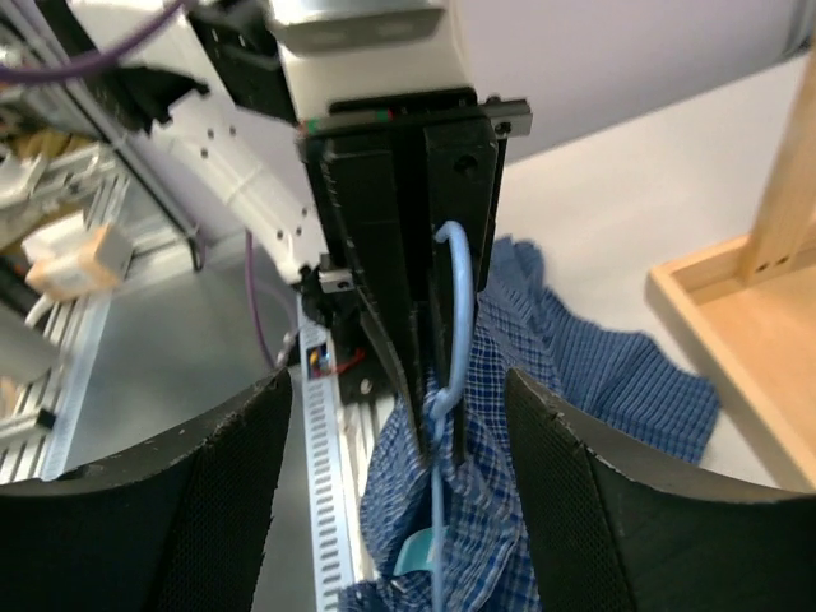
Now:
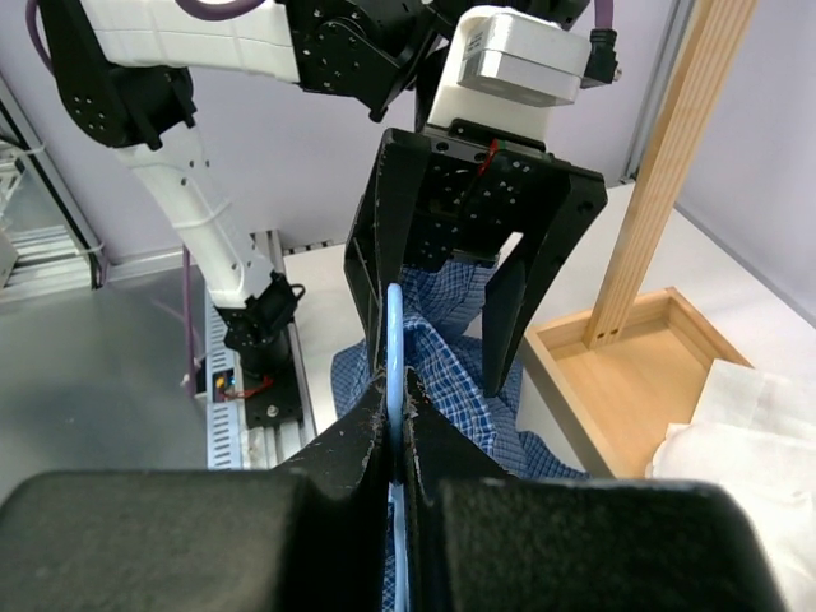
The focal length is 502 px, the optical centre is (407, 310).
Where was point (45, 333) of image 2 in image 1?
[159, 320]
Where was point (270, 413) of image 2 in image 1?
[364, 388]
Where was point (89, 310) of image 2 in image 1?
[196, 292]
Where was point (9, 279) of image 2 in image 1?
[128, 272]
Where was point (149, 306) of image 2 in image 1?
[246, 284]
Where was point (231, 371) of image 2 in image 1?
[324, 346]
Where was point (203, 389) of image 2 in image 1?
[298, 365]
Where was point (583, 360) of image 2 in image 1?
[738, 301]
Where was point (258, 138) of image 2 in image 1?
hidden
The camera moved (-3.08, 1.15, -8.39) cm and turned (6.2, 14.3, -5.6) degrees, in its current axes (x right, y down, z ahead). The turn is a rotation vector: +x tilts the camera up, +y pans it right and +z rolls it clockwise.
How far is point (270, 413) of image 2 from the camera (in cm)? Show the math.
In image 1: (364, 388)
Lens distortion: small
Corrected for the turn = (364, 388) rotated by (-6.2, -14.3, 5.6) degrees = (219, 440)
Parallax in x = 219 − 270 = -51 px
Pixels from centre = 219 − 407 = -188 px
Depth = (focal length × move right − pixels from centre × move ahead) / parallax = (502 × (-3.08) − (-188) × (-8.39)) / (-51) = (-1546.16 − 1577.32) / (-51) = -3123.48 / (-51) = 61.2 cm
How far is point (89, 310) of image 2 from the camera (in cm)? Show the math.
In image 1: (196, 292)
Lens distortion: small
Corrected for the turn = (196, 292) rotated by (-6.2, -14.3, 5.6) degrees = (28, 318)
Parallax in x = 28 − 89 = -61 px
Pixels from centre = 28 − 407 = -379 px
Depth = (focal length × move right − pixels from centre × move ahead) / parallax = (502 × (-3.08) − (-379) × (-8.39)) / (-61) = (-1546.16 − 3179.81) / (-61) = -4725.97 / (-61) = 77.5 cm
